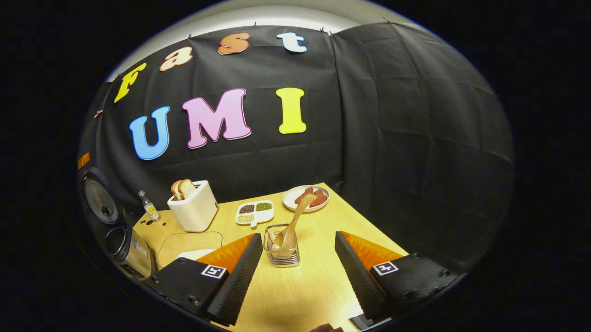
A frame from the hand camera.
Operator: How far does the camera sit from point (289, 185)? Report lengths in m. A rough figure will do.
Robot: 0.89 metres.
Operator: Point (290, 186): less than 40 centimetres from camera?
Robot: No.
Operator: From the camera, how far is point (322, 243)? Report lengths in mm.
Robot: 370 millimetres.
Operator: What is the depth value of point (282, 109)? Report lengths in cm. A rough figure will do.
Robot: 77 centimetres.
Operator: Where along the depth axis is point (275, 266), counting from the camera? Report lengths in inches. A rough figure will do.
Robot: 12 inches.
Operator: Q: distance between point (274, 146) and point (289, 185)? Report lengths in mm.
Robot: 279 millimetres.
